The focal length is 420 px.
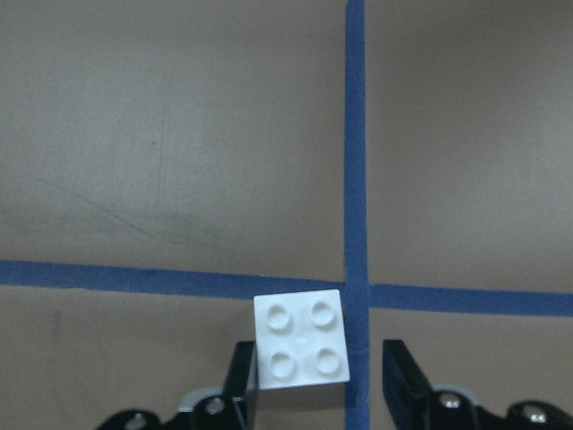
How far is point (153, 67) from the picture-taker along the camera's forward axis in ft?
0.664

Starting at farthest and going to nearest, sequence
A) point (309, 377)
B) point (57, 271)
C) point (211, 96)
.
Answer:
1. point (211, 96)
2. point (57, 271)
3. point (309, 377)

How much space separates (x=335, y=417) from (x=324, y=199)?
0.292 ft

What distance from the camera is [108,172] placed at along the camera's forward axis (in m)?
0.185

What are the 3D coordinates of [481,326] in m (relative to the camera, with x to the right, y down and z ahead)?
(0.080, 0.046, 0.173)

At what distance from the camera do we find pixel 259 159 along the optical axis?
191 mm

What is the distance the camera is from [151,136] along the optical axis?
0.191 m

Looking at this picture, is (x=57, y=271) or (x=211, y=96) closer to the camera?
(x=57, y=271)

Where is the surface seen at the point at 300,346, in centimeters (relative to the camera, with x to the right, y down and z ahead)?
(0.4, 4.7, 14.9)

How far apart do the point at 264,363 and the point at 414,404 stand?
0.175 feet

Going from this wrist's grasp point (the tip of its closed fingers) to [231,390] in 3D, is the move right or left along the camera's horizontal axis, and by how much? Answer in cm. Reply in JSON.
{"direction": "left", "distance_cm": 2.8}

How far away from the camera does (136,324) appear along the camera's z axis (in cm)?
16.6

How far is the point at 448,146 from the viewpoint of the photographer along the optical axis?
19.8cm

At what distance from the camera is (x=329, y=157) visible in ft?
0.632

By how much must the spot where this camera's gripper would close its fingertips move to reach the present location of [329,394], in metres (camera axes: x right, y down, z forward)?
(0.004, 0.012, 0.002)

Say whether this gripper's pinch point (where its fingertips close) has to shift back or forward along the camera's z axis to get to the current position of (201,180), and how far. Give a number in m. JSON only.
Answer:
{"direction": "forward", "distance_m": 0.026}

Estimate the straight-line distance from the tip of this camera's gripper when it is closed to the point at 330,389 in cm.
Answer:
1.1

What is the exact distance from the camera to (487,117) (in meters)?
0.203

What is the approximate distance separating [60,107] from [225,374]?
14.2 centimetres

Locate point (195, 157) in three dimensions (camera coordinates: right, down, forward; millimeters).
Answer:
(-42, -26, 189)

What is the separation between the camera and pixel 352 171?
19.1 centimetres

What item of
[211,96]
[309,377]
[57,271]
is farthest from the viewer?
[211,96]

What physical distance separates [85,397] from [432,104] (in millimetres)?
198

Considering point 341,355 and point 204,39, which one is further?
point 204,39

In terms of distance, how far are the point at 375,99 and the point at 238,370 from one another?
0.140 meters

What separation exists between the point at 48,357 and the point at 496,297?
0.183m
